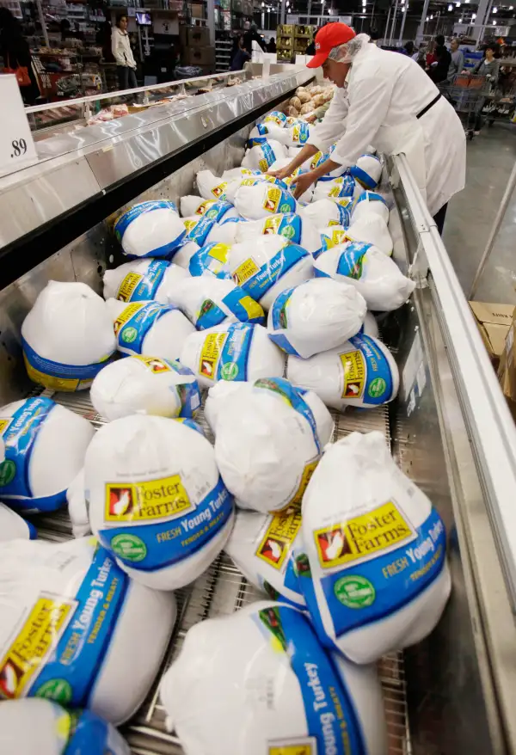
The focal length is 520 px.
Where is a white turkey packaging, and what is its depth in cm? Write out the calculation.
Position in the image: (371, 553)
Opposite edges: (354, 432), (383, 654)
Size in the image = sqrt((383 - 354)^2 + (654 - 432)^2) = 224 px
True size: about 36.3 cm
Distance = focal length * true size / size in the image = 520 * 36.3 / 224 = 84.3 cm
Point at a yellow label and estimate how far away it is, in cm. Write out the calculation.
Position in the image: (363, 536)
Opposite edges: (317, 552), (407, 521)
Size in the image = sqrt((407 - 317)^2 + (552 - 521)^2) = 95 px
True size: about 15.3 cm
Distance = focal length * true size / size in the image = 520 * 15.3 / 95 = 83.7 cm
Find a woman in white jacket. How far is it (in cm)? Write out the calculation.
Position in the image: (384, 118)
Opposite edges: (316, 54), (462, 188)
Size in the image = sqrt((462 - 316)^2 + (188 - 54)^2) = 198 px
True size: about 88.6 cm
Distance = focal length * true size / size in the image = 520 * 88.6 / 198 = 232.7 cm
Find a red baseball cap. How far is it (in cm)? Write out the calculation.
Position in the image: (329, 41)
Opposite edges: (306, 65), (346, 25)
Size in the image = sqrt((346 - 306)^2 + (65 - 25)^2) = 57 px
True size: about 23.3 cm
Distance = focal length * true size / size in the image = 520 * 23.3 / 57 = 212.6 cm
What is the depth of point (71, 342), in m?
1.283
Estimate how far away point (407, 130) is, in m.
2.390
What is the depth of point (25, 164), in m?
1.327
